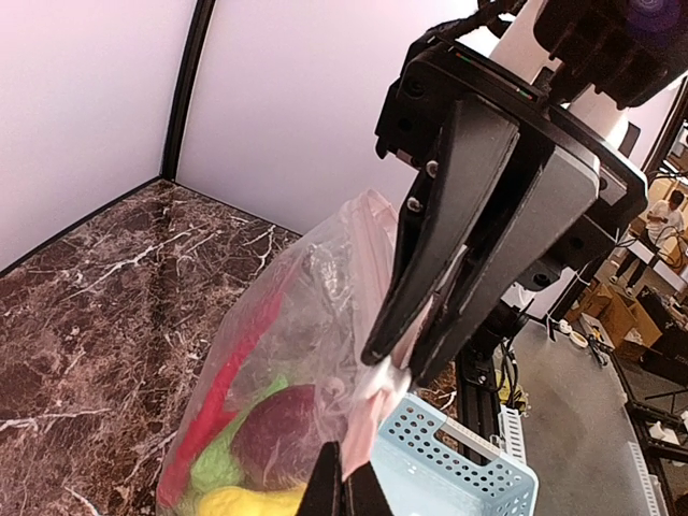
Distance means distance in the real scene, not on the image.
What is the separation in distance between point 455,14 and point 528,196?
2.180 ft

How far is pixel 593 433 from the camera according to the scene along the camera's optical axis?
1.760 feet

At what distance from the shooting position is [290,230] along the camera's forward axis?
0.778m

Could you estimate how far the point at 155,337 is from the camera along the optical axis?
17.22 inches

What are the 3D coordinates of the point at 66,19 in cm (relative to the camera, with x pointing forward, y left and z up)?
(35.0, 38.5, 34.3)

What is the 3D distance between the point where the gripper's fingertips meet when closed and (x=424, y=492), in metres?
0.375

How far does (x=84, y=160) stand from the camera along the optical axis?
532 millimetres

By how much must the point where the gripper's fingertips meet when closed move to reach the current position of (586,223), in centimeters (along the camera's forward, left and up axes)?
(2.0, -8.9, 6.7)

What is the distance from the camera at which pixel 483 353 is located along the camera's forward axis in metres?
0.613

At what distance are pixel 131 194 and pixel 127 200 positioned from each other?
3.1cm

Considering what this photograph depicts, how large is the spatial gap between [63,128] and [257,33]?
1.400ft

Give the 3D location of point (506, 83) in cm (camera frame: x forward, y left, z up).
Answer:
(10.2, -5.6, 5.8)

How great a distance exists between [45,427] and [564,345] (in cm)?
99.4

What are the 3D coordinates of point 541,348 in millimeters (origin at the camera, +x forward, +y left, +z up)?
(719, -461, -199)

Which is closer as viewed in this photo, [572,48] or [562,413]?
[572,48]

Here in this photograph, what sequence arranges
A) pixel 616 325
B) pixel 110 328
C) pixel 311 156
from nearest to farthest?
pixel 110 328 → pixel 311 156 → pixel 616 325

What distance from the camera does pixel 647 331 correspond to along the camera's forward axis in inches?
94.98

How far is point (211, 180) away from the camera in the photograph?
0.837m

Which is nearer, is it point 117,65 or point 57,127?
point 57,127

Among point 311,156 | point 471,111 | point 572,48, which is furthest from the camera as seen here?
point 311,156

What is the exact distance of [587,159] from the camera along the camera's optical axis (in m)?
0.091

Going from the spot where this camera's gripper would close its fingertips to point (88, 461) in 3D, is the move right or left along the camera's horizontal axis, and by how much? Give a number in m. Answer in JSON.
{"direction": "left", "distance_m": 0.250}

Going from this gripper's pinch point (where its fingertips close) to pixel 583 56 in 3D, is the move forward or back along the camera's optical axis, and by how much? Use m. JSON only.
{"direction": "back", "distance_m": 0.026}

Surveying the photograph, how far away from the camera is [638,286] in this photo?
2.965 metres

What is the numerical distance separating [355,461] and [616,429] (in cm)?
82.6

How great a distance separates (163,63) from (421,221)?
2.421 feet

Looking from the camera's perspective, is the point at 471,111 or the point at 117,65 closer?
the point at 471,111
